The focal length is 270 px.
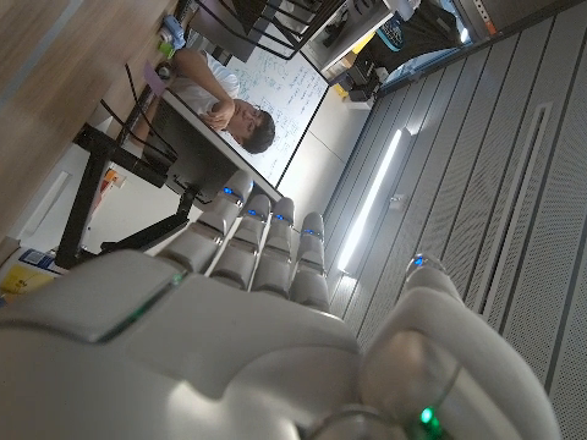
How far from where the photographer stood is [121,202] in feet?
6.895

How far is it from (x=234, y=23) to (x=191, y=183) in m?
0.527

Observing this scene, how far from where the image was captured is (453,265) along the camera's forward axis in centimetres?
143.0

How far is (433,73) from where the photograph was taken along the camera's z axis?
2.302m

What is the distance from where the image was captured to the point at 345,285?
82.56 inches

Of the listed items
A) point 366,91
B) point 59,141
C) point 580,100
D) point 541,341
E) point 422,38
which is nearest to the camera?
point 59,141

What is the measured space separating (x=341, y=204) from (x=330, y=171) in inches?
13.33

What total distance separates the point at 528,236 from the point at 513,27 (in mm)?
1443

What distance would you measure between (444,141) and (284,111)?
49.06 inches

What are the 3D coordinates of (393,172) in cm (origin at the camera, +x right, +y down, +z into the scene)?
(82.3, -35.5, 213.8)

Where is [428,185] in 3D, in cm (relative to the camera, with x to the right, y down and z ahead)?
(96.3, -22.8, 182.3)

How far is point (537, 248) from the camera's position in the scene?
1127 millimetres

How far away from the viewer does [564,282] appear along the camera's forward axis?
3.279 feet

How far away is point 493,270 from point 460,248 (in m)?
0.219

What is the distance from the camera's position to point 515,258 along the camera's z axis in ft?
3.880

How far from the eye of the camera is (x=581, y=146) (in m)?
1.149

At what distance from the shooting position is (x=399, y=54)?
223.3 cm

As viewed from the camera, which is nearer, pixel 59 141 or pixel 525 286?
pixel 59 141

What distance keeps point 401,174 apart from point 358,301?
0.992 m

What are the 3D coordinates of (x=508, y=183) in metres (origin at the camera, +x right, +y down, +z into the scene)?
(1.181, -0.184, 1.365)

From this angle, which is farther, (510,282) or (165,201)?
(165,201)

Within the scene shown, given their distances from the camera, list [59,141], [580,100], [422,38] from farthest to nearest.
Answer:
[422,38] > [580,100] > [59,141]

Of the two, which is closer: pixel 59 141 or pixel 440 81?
pixel 59 141
